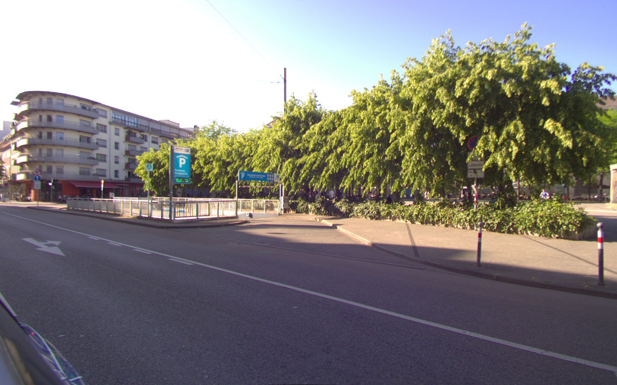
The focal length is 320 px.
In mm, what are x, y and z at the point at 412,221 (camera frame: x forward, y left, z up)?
(15465, -5245, -1398)

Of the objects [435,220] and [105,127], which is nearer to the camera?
[435,220]

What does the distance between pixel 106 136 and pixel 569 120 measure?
232ft

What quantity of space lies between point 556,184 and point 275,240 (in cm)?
985

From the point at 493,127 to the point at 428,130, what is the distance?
7.64ft

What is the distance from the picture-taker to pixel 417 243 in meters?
9.77

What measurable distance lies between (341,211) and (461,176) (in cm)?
741

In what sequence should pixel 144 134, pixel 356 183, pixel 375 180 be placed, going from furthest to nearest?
pixel 144 134, pixel 356 183, pixel 375 180

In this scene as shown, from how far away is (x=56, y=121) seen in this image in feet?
180

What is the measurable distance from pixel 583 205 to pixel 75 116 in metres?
69.1

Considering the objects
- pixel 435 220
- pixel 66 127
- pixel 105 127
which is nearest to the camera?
pixel 435 220

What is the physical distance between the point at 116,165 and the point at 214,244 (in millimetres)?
65637

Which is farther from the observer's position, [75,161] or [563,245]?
[75,161]

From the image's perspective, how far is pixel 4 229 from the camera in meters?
13.7

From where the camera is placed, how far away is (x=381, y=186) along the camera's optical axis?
55.2 feet

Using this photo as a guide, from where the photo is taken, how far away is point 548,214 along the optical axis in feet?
35.0

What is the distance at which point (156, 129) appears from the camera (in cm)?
7602

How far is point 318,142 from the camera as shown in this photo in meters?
20.4

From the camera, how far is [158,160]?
1502 inches

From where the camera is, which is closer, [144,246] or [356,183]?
[144,246]

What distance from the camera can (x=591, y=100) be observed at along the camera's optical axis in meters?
10.7

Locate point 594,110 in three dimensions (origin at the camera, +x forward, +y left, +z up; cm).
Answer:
(1045, -947, 256)

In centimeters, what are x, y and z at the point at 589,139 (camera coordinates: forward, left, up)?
(1023, -913, 160)
